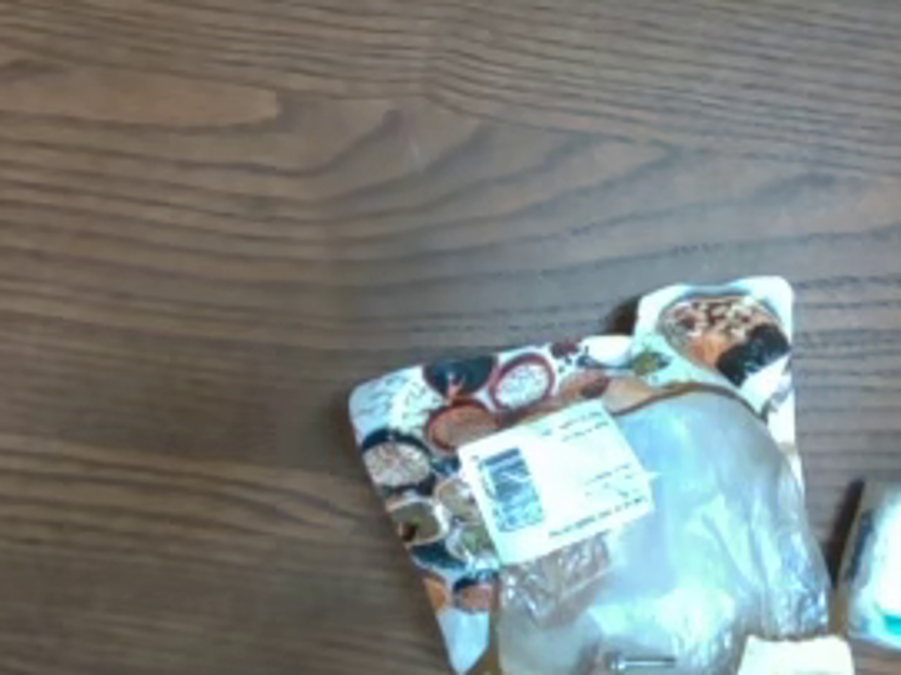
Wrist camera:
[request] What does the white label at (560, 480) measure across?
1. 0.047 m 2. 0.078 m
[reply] 1
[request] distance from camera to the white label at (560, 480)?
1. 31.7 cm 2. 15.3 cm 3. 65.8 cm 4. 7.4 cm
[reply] 1
